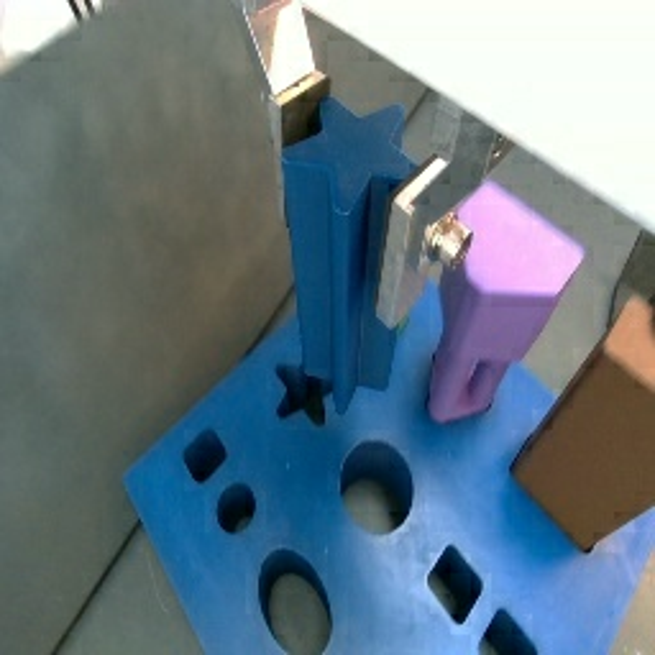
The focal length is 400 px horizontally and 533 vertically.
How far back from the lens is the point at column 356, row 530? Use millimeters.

225 mm.

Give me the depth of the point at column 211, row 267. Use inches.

12.3 in.

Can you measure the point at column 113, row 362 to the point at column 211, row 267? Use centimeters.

8.8 cm.

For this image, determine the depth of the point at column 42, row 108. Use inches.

9.6 in.

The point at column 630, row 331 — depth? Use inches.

6.3 in.

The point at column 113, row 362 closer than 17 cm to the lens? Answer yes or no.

No.

